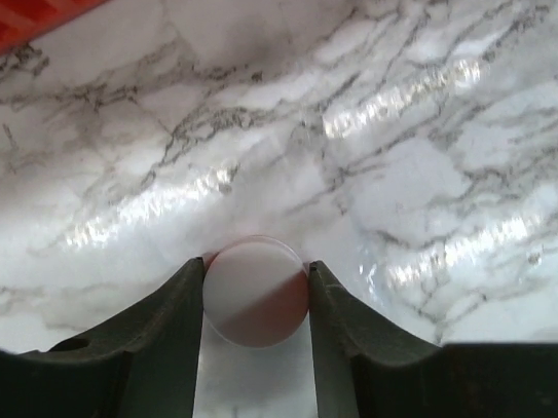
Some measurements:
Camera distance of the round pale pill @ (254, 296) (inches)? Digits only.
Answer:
5.7
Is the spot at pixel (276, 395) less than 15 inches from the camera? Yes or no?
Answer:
yes
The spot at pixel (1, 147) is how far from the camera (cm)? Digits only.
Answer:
14.9
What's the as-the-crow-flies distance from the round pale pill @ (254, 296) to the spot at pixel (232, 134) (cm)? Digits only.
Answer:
6.0
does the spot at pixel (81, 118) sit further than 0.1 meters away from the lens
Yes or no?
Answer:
yes
